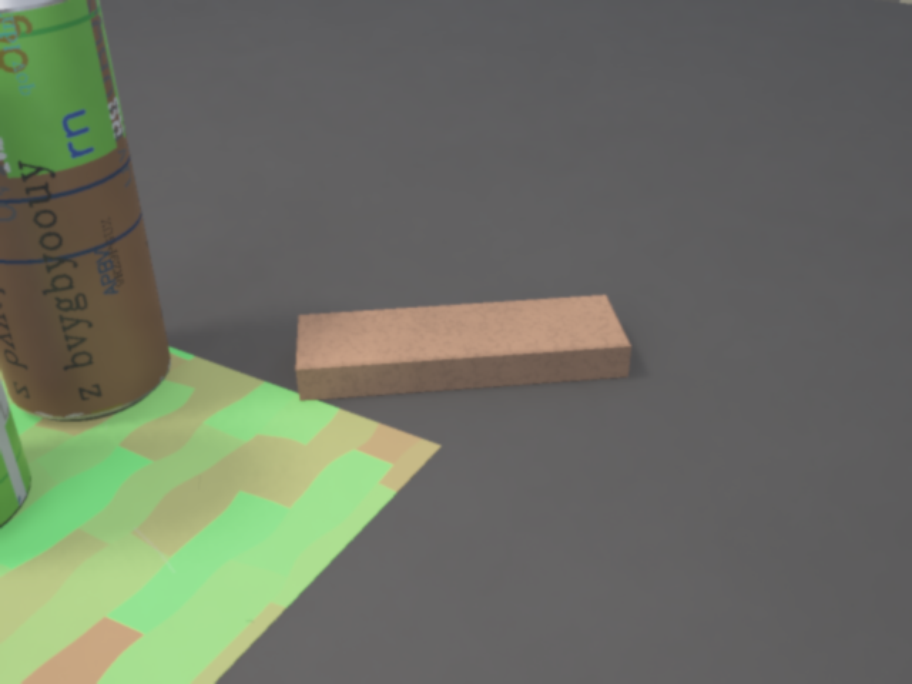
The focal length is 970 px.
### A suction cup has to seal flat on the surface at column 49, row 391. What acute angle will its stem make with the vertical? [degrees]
90

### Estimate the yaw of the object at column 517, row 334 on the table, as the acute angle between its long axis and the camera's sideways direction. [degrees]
6

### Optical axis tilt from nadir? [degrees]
58

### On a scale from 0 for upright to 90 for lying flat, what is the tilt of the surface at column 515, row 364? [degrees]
0

